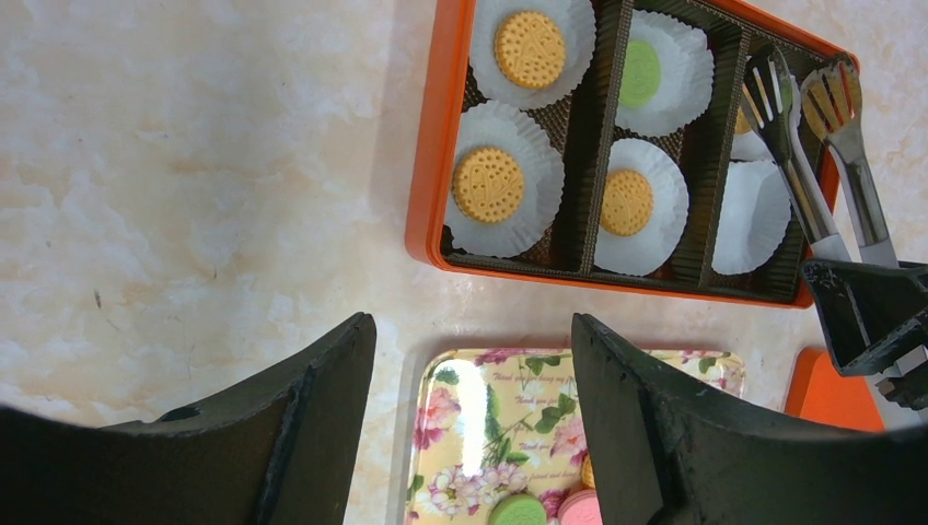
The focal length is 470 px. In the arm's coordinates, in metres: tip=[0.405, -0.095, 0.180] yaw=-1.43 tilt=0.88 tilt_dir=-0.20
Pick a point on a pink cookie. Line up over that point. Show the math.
Pink cookie: pixel (584, 503)
Where the gripper would land: (373, 279)
Offset right in the image ≈ 0.155 m
Offset up in the image ≈ -0.173 m
Image right, in the arm's axes = (cos(yaw), sin(yaw)) = (cos(-1.43), sin(-1.43)) = (0.140, -0.990)
Image up, in the arm's axes = (-sin(yaw), cos(yaw)) = (0.990, 0.140)
Move = offset right · image right + offset up · image up = 0.155 · (0.140, -0.990) + (-0.173) · (0.990, 0.140) = (-0.150, -0.178) m
Target = tip + move = (0.405, -0.095) + (-0.150, -0.178) = (0.255, -0.273) m
Distance to move = √((-0.150)² + (-0.178)²) = 0.233 m
Already lined up (within 0.02 m)? 0.233 ≥ 0.02, so no
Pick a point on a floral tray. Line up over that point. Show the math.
Floral tray: pixel (497, 434)
Where the gripper would land: (373, 279)
Offset right in the image ≈ 0.088 m
Offset up in the image ≈ -0.114 m
Image right, in the arm's axes = (cos(yaw), sin(yaw)) = (cos(-1.43), sin(-1.43)) = (0.140, -0.990)
Image up, in the arm's axes = (-sin(yaw), cos(yaw)) = (0.990, 0.140)
Move = offset right · image right + offset up · image up = 0.088 · (0.140, -0.990) + (-0.114) · (0.990, 0.140) = (-0.101, -0.103) m
Target = tip + move = (0.405, -0.095) + (-0.101, -0.103) = (0.304, -0.198) m
Distance to move = √((-0.101)² + (-0.103)²) = 0.144 m
Already lined up (within 0.02 m)? 0.144 ≥ 0.02, so no
